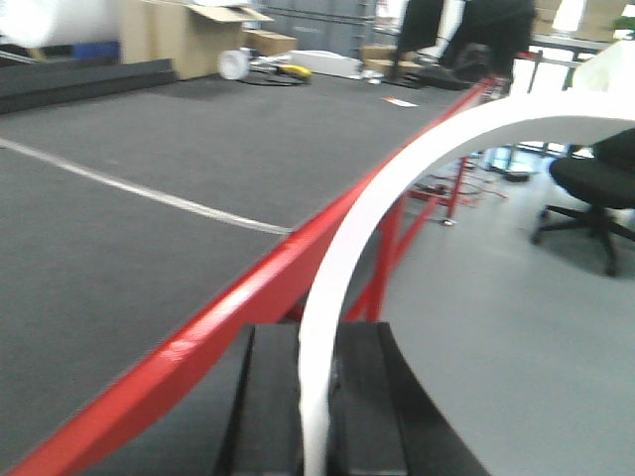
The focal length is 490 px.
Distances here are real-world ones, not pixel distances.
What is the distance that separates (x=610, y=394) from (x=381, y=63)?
1.497m

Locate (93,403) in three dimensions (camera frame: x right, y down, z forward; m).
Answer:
(-0.193, 0.170, 0.453)

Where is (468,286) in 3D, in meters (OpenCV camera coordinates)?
(0.680, 0.286, 2.040)

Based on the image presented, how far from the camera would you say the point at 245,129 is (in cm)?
125.6

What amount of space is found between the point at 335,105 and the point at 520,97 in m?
1.461

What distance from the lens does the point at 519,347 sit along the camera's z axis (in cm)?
172.6

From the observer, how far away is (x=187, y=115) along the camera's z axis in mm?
1312

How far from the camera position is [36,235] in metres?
0.705

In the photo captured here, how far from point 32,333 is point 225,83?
1.322m

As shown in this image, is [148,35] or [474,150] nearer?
[474,150]

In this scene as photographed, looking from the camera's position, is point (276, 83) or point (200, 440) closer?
point (200, 440)

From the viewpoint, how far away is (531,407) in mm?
1492

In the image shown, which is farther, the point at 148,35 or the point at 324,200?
the point at 148,35

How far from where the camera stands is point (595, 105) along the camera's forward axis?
136mm

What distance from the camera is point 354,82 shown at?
77.43 inches

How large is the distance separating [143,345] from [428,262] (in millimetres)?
1816

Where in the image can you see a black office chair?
(595, 188)

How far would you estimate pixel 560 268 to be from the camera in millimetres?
2230
